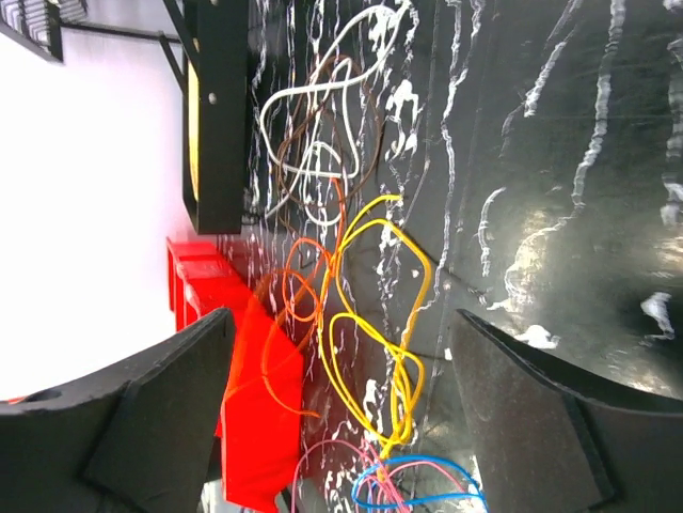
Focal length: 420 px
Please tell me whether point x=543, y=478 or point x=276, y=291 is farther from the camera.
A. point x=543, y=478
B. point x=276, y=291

B.

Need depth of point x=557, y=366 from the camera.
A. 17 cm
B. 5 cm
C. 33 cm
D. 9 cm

D.

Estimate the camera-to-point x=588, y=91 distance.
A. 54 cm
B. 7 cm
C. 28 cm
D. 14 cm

D.

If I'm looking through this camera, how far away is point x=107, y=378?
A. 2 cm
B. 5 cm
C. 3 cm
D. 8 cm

D.

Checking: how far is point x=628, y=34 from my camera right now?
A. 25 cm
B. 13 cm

B.

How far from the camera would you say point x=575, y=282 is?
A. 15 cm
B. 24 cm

A.

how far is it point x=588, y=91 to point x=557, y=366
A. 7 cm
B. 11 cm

B.

